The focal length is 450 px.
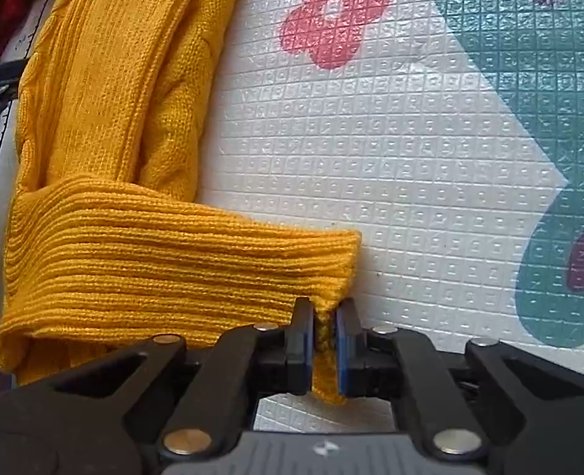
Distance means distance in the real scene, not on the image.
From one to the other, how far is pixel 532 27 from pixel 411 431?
0.546 ft

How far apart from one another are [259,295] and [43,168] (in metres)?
0.198

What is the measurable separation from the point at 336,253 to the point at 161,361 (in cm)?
8.3

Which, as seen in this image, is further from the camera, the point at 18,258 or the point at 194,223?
the point at 18,258

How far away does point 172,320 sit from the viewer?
17.1 centimetres

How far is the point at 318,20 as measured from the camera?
21.4 cm

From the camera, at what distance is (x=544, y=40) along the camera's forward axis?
152 millimetres

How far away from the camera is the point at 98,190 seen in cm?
18.4

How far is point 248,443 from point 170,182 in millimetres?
181

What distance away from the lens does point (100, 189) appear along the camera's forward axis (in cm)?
18.4

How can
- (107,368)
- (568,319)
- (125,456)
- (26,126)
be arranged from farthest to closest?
(26,126) > (568,319) > (107,368) > (125,456)

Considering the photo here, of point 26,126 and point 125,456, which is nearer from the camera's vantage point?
point 125,456

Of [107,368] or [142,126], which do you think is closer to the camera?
[107,368]

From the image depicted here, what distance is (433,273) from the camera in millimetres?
167

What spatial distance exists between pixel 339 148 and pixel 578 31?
115 millimetres

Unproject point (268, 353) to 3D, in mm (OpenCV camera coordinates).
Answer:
(-5, 24, 96)

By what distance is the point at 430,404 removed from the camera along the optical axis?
6.5 centimetres

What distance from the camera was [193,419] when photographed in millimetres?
63

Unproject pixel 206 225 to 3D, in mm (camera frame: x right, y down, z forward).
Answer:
(-32, -4, 169)

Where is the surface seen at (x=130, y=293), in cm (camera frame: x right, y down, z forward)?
(-6.5, 2.3, 17.7)

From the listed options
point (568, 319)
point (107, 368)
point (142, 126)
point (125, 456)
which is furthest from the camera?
point (142, 126)

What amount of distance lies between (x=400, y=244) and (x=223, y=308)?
2.82 inches

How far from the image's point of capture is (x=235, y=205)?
226 mm
